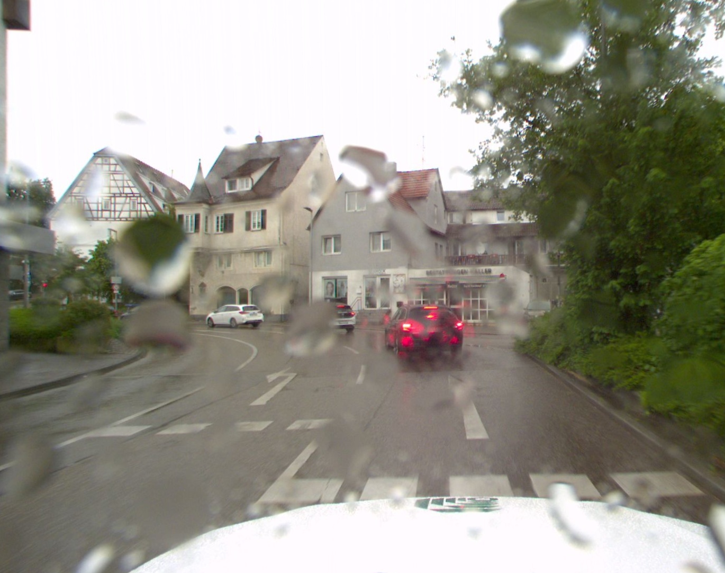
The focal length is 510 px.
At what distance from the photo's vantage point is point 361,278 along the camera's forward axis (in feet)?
118

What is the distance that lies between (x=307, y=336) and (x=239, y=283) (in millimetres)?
18680

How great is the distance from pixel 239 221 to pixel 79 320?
24.3m

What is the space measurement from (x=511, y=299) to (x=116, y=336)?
2079 cm

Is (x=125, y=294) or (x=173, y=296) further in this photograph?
(x=173, y=296)

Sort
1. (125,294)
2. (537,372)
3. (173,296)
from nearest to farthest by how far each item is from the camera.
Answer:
(537,372) < (125,294) < (173,296)

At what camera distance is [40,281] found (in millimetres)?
29104

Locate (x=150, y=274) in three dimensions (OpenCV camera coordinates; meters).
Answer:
(-19.39, -1.08, 52.70)

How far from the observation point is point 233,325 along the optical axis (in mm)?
33948

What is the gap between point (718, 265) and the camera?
4.91 m

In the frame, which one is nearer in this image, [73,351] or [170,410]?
[170,410]

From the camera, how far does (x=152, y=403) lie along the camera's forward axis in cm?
914

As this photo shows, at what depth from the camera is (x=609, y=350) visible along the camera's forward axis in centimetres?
731

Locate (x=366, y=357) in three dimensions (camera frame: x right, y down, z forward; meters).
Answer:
(0.21, 2.02, 14.88)

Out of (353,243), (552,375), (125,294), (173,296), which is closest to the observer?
(552,375)

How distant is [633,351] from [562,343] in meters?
3.02

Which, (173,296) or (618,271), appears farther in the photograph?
(173,296)

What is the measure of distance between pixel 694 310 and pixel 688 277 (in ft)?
1.18

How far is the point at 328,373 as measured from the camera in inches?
468

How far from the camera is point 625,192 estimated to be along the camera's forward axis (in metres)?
7.93

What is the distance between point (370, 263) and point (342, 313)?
944 cm

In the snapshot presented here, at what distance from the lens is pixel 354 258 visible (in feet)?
119

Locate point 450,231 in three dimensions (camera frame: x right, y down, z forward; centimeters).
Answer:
(761, -458, 4282)
